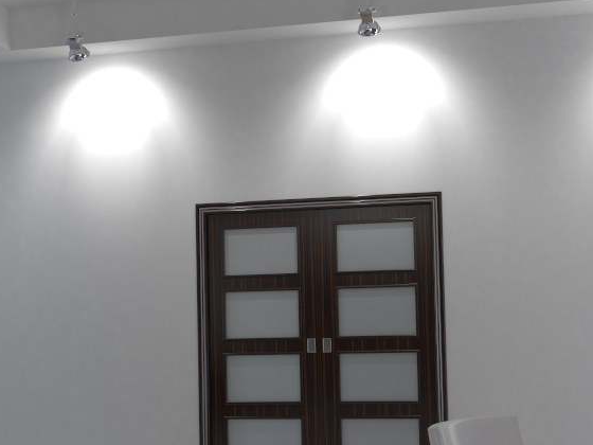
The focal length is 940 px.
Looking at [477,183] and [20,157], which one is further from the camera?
[20,157]

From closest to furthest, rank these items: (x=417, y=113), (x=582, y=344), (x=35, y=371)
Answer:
(x=582, y=344)
(x=417, y=113)
(x=35, y=371)

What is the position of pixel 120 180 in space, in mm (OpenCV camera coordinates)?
(-1290, -303, 6953)

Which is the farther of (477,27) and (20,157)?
(20,157)

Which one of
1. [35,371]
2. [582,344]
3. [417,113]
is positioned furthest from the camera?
[35,371]

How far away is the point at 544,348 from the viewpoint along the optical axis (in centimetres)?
613

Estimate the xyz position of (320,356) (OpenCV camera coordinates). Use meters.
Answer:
(0.17, 0.93, 6.50)

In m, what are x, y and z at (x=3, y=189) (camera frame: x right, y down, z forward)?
(-2.20, -0.25, 7.17)

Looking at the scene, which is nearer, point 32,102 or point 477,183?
point 477,183

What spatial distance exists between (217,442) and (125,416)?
712 millimetres

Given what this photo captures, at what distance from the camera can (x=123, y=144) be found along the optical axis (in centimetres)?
697

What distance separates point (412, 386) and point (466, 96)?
200 centimetres

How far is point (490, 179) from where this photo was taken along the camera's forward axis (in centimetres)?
632

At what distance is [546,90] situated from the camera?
6.30 meters

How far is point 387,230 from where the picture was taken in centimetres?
649

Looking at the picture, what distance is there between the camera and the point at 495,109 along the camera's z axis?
20.9 feet

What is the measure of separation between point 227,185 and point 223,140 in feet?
1.08

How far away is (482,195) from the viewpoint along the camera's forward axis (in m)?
6.33

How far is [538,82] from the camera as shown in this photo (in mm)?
6314

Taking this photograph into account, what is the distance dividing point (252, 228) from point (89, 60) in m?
1.78

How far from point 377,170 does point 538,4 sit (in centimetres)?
150

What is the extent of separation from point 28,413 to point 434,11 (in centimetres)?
409

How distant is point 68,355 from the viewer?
692 cm
